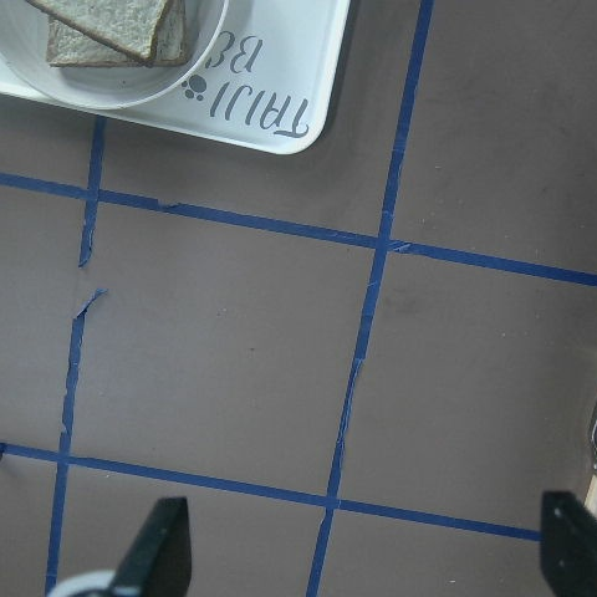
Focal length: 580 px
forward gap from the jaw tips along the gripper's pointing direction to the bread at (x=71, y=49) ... 30 cm
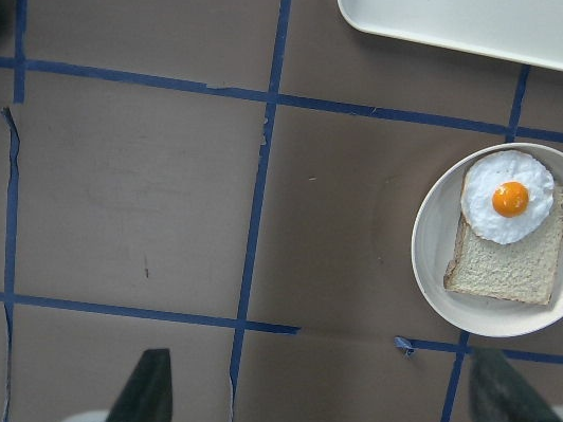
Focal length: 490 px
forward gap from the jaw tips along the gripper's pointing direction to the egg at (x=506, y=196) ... 31 cm
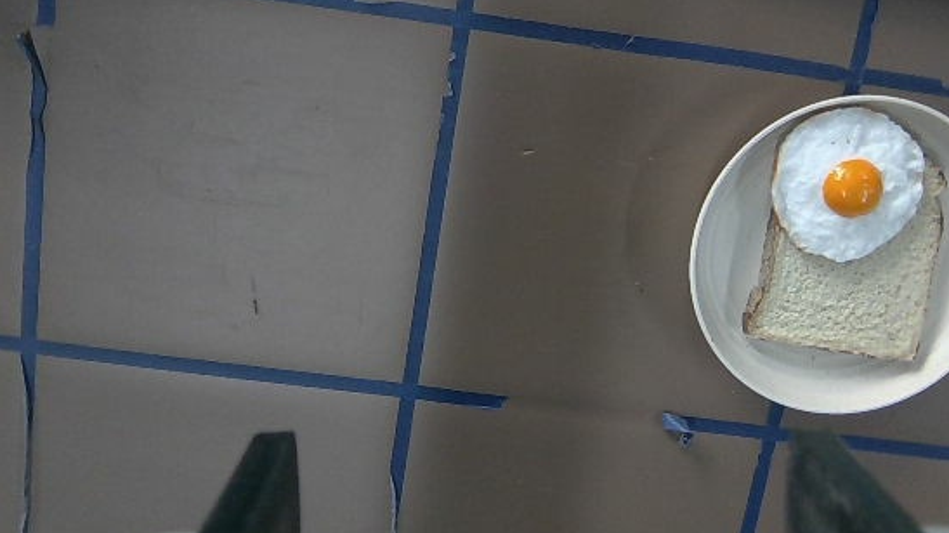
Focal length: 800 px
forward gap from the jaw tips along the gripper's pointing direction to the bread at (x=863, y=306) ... 33 cm
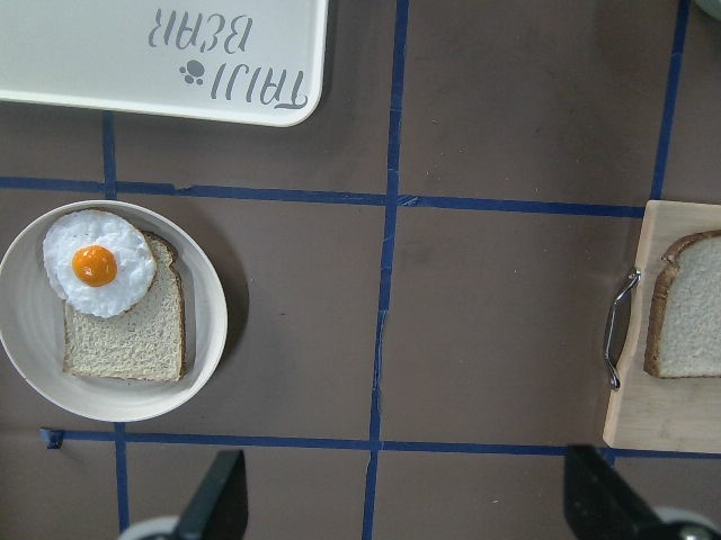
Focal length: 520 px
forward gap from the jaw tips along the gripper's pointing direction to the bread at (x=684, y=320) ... 30 cm
